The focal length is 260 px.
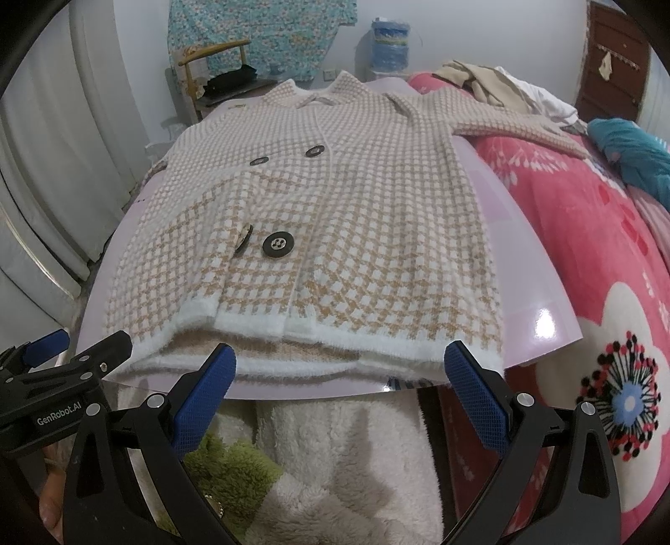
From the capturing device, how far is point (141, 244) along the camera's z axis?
0.230 meters

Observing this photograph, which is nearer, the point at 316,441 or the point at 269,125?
the point at 316,441

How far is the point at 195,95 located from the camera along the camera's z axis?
3.304ft

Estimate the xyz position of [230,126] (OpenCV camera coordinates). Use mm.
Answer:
(-233, -308, 434)

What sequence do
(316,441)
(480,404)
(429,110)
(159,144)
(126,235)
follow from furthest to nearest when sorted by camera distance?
(159,144)
(429,110)
(126,235)
(316,441)
(480,404)

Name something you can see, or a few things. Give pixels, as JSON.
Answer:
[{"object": "red floral blanket", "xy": [586, 251]}]

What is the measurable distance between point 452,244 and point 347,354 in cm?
14.4

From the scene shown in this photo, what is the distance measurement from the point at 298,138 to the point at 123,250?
307 mm

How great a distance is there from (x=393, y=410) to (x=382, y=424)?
14mm

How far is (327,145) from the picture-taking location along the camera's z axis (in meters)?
0.327

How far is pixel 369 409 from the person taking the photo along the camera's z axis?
6.44 inches

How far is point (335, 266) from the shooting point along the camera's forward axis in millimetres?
198

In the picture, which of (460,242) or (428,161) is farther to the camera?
(428,161)

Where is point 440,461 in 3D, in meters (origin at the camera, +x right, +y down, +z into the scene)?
(0.085, 0.162, 0.169)

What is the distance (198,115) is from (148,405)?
1650 mm

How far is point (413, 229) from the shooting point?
227mm

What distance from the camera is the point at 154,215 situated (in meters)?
0.274

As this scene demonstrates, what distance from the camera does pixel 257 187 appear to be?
251mm
